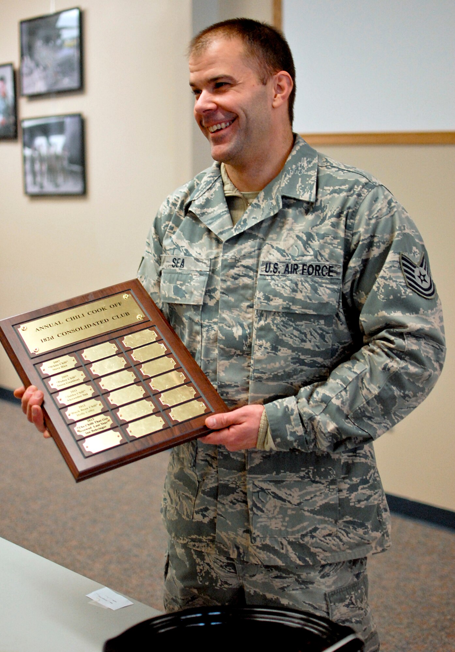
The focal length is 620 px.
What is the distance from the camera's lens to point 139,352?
1207mm

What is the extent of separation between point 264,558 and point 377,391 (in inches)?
15.9

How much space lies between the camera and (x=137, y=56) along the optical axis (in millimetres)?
3381

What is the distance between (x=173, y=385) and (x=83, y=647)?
0.46 m

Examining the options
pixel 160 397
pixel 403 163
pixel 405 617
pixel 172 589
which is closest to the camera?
pixel 160 397

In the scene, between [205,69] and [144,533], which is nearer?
[205,69]

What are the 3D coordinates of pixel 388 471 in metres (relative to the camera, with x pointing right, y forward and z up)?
(0.73, 2.81, -0.66)

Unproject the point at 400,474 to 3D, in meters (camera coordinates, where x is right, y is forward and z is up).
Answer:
(0.77, 2.78, -0.66)

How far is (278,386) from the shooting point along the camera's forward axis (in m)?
1.22

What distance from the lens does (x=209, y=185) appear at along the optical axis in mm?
1317

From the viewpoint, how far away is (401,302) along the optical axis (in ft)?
3.65

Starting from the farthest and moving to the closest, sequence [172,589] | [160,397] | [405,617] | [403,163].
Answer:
1. [403,163]
2. [405,617]
3. [172,589]
4. [160,397]

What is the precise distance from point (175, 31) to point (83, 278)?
63.0 inches

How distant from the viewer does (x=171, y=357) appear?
1.22 meters

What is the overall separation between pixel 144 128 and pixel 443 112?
165 cm

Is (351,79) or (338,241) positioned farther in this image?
(351,79)

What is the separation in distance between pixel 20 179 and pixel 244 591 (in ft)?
12.0

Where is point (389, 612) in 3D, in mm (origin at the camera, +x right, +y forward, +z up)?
(558, 2145, -987)

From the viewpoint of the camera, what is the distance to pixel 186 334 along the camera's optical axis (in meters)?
1.31

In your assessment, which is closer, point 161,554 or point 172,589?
point 172,589

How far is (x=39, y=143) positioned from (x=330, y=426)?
3508 millimetres

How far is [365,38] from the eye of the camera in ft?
8.47

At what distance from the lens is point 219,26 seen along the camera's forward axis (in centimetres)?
121
